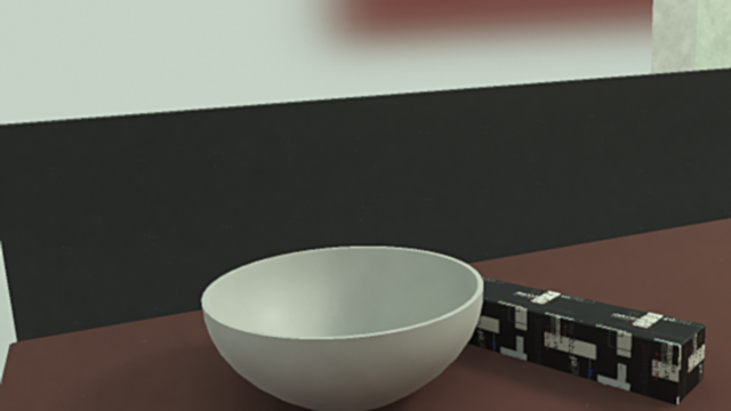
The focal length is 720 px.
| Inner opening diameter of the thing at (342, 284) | 5.7 inches |
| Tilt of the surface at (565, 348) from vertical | 0° |
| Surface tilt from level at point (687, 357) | 90° |
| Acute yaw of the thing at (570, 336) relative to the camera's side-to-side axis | 44° |
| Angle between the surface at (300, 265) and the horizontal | 83° |
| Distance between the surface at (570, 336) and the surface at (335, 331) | 5.6 inches |
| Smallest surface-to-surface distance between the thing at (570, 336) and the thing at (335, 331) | 0.5 inches |
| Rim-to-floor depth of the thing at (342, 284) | 2.0 inches |
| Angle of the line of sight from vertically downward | 78° |
